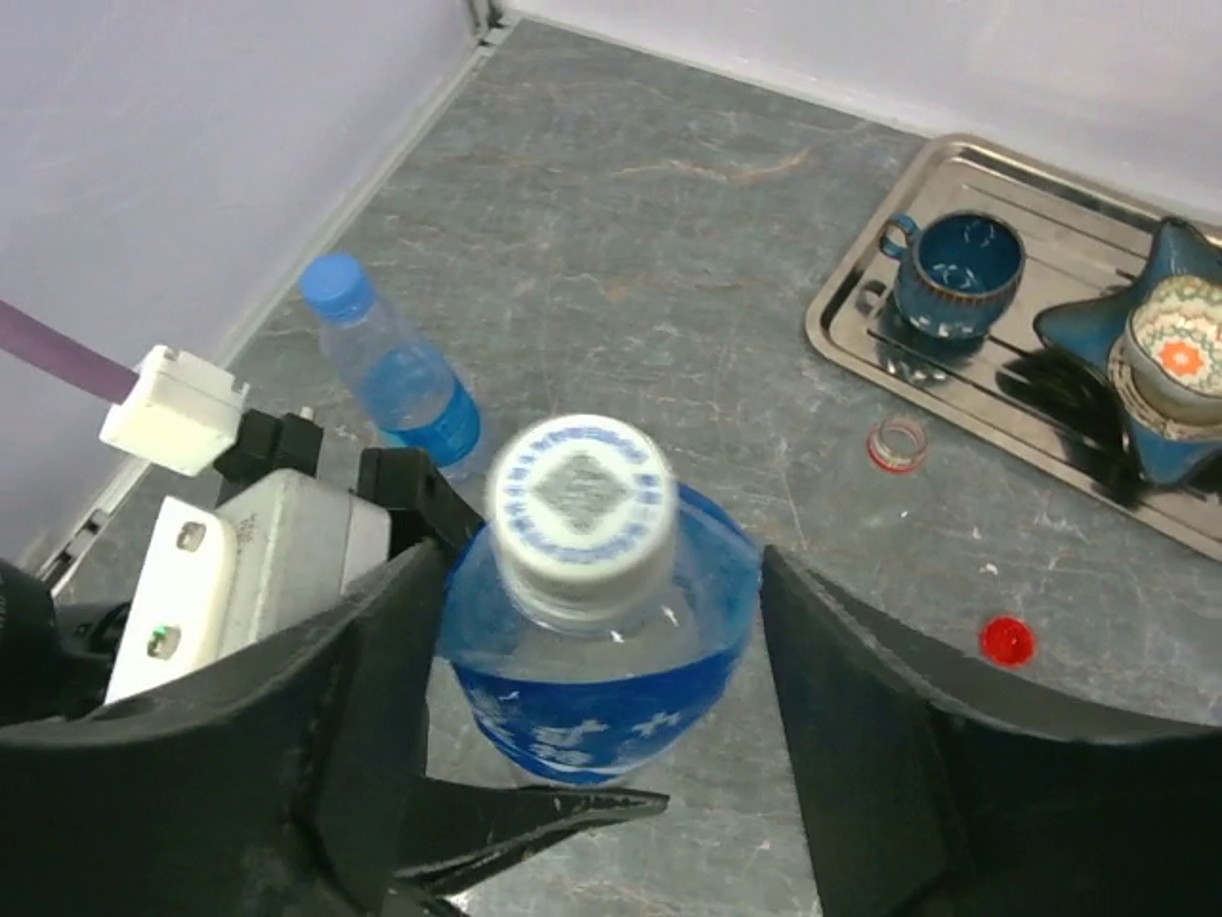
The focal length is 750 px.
### Turn this picture upside down. Is the white cap at (583, 491) then on the left or right of the blue cap at (337, 287)?
left

### After exchanging the two side halves of this picture, would the left half contain the part of the blue star-shaped dish at (1083, 329)?
yes

### Ranked by vertical place in the image, with rank 1 nearest the top edge, which of the white cap at (583, 491) or the blue cap at (337, 287) has the higher-numbered rank?
the white cap

### To avoid crossing, the arm entering from the image's right edge should take which object, the blue cap at (337, 287) or the white cap at (583, 491)?
the white cap

### If you faced the camera, which of your ears, left or right, would be farther from the steel tray at (1003, 390)?
right

